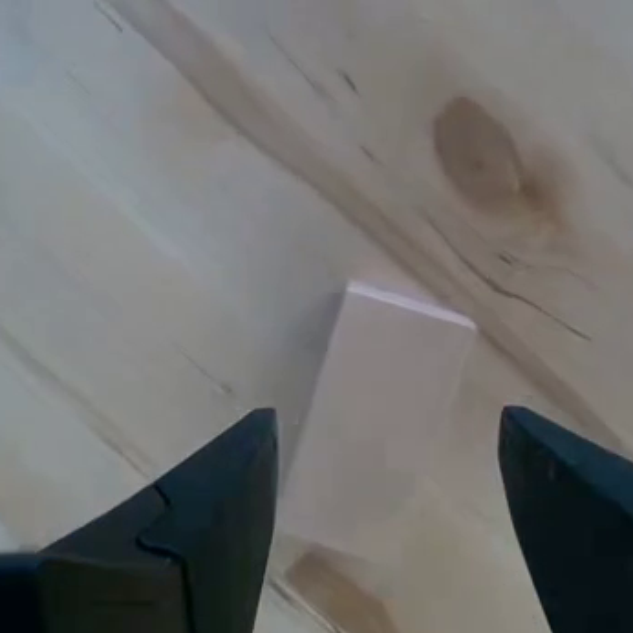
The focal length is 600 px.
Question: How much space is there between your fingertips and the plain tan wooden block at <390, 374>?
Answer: 2.4 cm

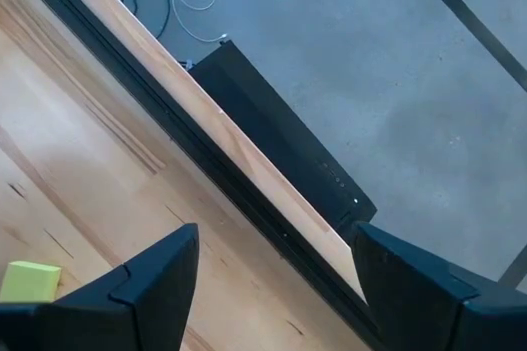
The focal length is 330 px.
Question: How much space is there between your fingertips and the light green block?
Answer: 19.6 cm

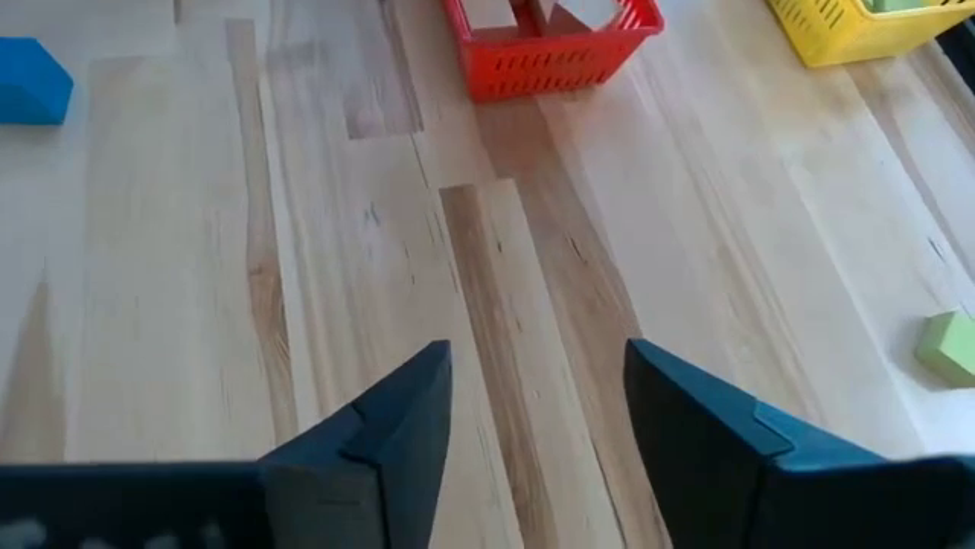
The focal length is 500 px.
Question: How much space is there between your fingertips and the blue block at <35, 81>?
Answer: 29.9 cm

